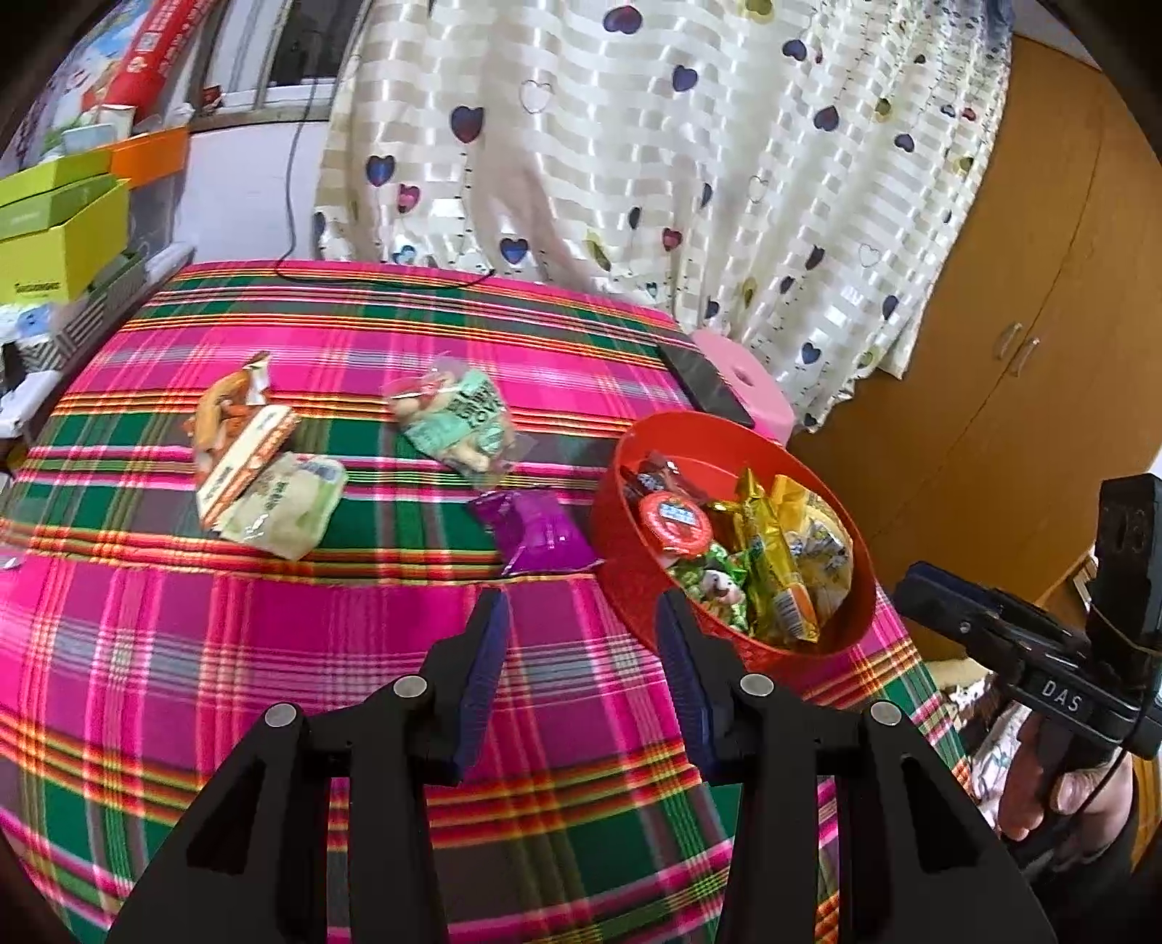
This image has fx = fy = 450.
If a sheet slid horizontally across the camera's lens and covered the pale green packet at (280, 515) before the purple wrapper, which side did it come in from, right or left?
1) right 2) left
2
If the pale green packet at (280, 515) were knocked directly away from the purple wrapper, would it slide toward the left or right edge of the picture?
1) right 2) left
2
